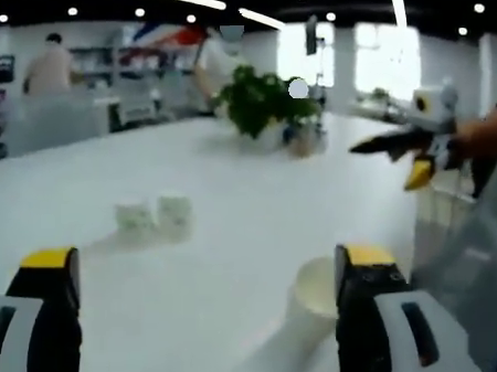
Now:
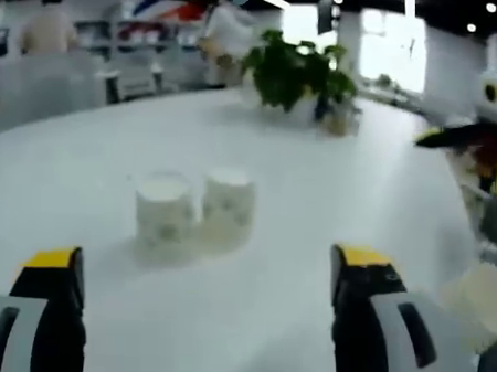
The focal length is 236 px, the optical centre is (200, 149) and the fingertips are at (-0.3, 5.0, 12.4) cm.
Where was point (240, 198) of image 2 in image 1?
[176, 206]
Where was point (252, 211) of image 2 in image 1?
[190, 217]
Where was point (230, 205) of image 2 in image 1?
[170, 212]
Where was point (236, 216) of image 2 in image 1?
[177, 220]
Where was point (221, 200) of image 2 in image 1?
[165, 209]
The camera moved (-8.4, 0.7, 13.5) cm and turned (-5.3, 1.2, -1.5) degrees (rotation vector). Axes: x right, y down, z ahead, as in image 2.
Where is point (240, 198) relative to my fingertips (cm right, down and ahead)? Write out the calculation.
Match in image 1: (176, 206)
Lens distortion: small
With the camera's turn undone = (176, 206) rotated by (5.3, -1.2, 1.5) degrees = (170, 183)
Disparity in x = 170 − 240 = -70 px
Pixels from centre = 170 − 200 = -30 px
Depth = (focal length × move right − pixels from centre × move ahead) / disparity = (236 × (-8.4) − (-30) × 13.5) / (-70) = (-1982.4 − (-405)) / (-70) = -1577.4 / (-70) = 22.5 cm
Right of the camera = (x − centre x) × depth / focal length = (240 − 200) × 22.5 / 236 = 3.8 cm
Down from the camera = (y − centre y) × depth / focal length = (198 − 149) × 22.5 / 236 = 4.7 cm
From the fingertips = (right, down, depth) − fingertips = (3.8, 4.7, 22.5) − (-0.3, 5.0, 12.4) = (4.1, -0.3, 10.1) cm
Between the fingers? no
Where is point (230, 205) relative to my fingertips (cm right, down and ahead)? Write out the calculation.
Match in image 1: (170, 212)
Lens distortion: small
With the camera's turn undone = (170, 212) rotated by (5.3, -1.2, 1.5) degrees = (164, 188)
Disparity in x = 164 − 230 = -66 px
Pixels from centre = 164 − 200 = -36 px
Depth = (focal length × move right − pixels from centre × move ahead) / disparity = (236 × (-8.4) − (-36) × 13.5) / (-66) = (-1982.4 − (-486)) / (-66) = -1496.4 / (-66) = 22.7 cm
Right of the camera ≈ 2.9 cm
Down from the camera ≈ 5.6 cm
From the fingertips = (right, down, depth) − fingertips = (2.9, 5.6, 22.7) − (-0.3, 5.0, 12.4) = (3.2, 0.6, 10.3) cm
Between the fingers? no
